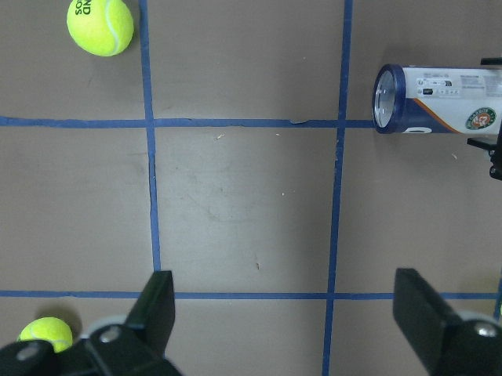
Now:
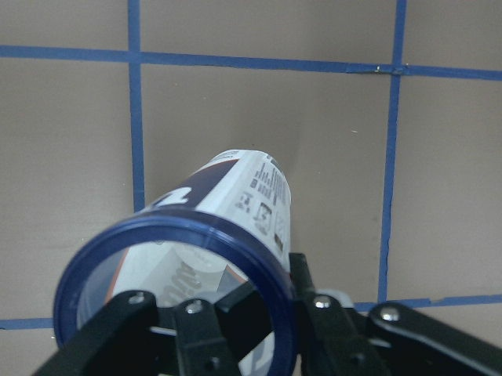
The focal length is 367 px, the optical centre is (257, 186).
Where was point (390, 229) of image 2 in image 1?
out of view
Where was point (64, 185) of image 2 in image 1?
[294, 14]
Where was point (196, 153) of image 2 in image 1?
out of view
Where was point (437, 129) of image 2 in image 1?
out of view
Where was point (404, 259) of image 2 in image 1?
out of view
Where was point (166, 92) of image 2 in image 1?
out of view
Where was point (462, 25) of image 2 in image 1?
out of view
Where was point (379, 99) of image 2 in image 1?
out of view
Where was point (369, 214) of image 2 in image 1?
out of view
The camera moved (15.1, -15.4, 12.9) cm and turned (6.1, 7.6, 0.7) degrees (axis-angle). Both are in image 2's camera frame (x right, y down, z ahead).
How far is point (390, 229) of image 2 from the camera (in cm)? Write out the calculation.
In image 1: out of view, so can't triangulate
Estimated depth ~ 37.1 cm
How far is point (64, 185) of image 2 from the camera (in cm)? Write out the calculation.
In image 1: (294, 14)
Lens distortion: small
Corrected for the turn = (294, 14) rotated by (-6.1, -7.6, -0.7) degrees = (243, 60)
Disparity in x = 243 - 64 = 179 px
Pixels from centre = 243 - 257 = -14 px
Depth = (focal length * move right - pixels from centre * move ahead) / disparity = (367 * 15.1 - (-14) * 12.9) / 179 = (5541.7 - (-180.6)) / 179 = 5722.3 / 179 = 32.0 cm
